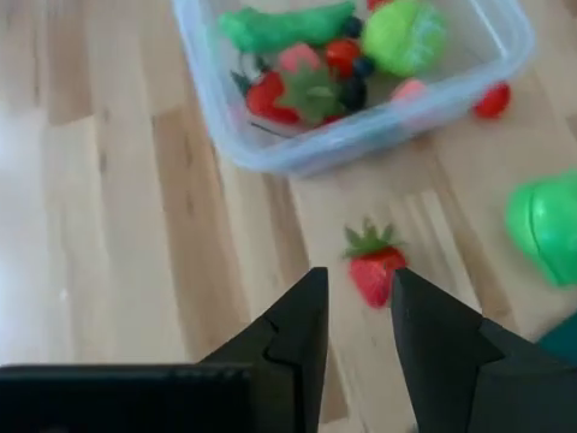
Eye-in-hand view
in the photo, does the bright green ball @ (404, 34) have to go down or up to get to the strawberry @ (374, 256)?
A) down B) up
A)
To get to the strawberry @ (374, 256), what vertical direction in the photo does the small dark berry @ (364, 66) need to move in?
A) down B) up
A)
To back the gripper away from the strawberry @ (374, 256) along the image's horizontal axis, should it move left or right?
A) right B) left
B)
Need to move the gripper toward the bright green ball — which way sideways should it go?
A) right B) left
A)
